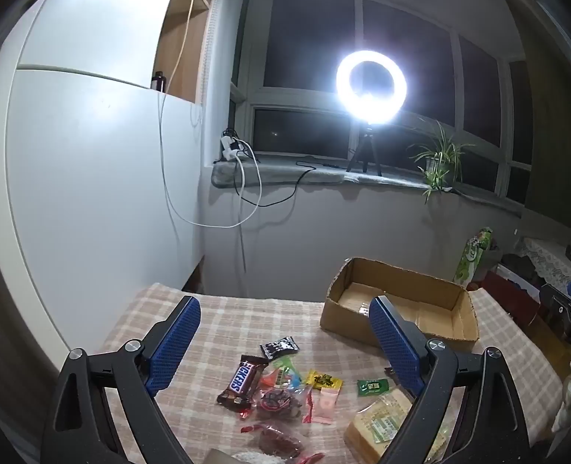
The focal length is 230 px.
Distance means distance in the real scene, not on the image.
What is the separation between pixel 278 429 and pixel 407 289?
353 millimetres

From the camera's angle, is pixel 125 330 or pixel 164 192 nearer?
pixel 125 330

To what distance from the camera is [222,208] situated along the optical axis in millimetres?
731

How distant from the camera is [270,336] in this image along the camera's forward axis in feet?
1.021

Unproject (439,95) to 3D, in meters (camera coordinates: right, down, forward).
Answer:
(1.159, -1.034, 1.195)

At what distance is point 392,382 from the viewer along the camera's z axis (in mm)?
232

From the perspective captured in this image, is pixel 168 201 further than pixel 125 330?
Yes

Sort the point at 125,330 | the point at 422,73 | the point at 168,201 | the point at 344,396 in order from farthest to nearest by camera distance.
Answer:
the point at 422,73 > the point at 168,201 > the point at 125,330 > the point at 344,396

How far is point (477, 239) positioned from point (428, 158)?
408 mm

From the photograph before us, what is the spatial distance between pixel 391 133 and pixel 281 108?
757mm

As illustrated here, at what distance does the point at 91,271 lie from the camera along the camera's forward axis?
0.234m

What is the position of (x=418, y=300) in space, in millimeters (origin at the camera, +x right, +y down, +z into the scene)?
(270, 137, 389)

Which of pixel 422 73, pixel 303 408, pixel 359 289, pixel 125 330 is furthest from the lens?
pixel 422 73

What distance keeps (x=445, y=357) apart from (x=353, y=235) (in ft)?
2.388

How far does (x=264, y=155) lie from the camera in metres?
1.356

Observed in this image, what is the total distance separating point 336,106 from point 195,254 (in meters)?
1.204

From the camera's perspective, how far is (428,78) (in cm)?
115.2

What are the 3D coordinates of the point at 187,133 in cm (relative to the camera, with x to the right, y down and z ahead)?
(-26.4, -26.6, 53.4)

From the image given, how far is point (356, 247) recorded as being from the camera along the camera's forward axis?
30.60 inches

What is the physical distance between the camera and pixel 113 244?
11.45 inches

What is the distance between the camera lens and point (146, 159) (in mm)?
369

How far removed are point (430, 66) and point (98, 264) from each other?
207.3 cm

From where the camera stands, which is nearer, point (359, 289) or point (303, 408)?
point (303, 408)
